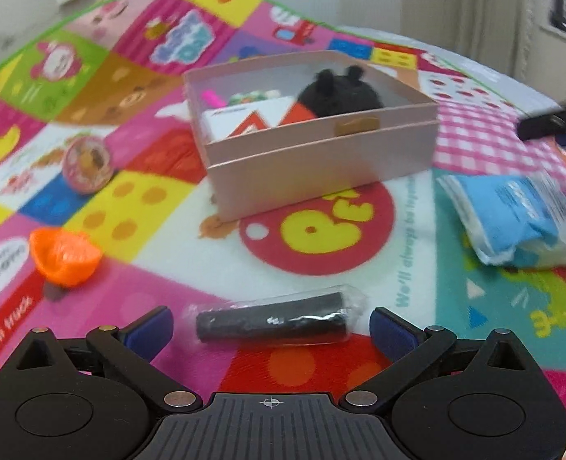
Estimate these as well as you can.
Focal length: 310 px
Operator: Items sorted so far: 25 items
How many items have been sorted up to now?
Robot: 25 items
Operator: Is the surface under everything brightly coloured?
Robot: Yes, it's very colourful.
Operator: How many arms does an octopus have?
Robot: An octopus has eight arms.
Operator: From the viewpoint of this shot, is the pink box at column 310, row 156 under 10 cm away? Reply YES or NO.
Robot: NO
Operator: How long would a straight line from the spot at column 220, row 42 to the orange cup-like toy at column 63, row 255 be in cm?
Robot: 56.3
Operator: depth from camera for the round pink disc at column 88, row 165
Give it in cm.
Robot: 24.6
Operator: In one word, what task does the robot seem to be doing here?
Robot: Grasping
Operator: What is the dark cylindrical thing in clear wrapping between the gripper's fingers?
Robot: It looks like a battery in clear plastic packaging.
